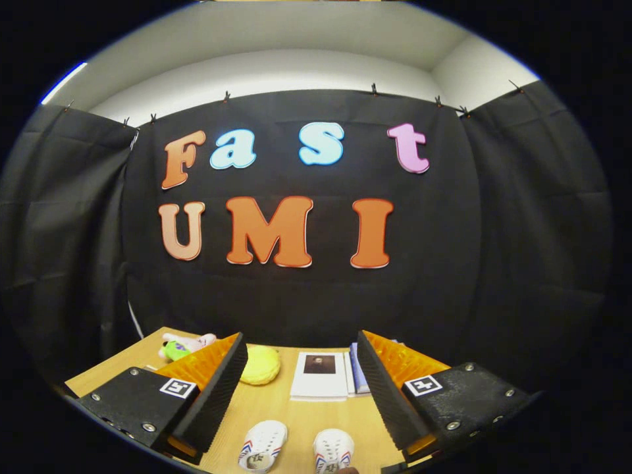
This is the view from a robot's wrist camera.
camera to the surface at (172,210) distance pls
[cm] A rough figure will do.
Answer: In camera coordinates, the surface at (172,210) has a depth of 86 cm.
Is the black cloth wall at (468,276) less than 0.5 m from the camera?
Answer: no
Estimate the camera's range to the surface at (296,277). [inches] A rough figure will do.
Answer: The depth of the surface at (296,277) is 33 in.
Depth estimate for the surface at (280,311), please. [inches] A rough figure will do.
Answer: The surface at (280,311) lies at roughly 33 in from the camera.
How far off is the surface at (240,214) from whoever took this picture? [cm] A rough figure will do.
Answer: The surface at (240,214) is at a depth of 84 cm.
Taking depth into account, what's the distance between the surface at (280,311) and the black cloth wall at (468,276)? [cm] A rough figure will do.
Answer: A string stretched from the surface at (280,311) to the black cloth wall at (468,276) would measure 86 cm.
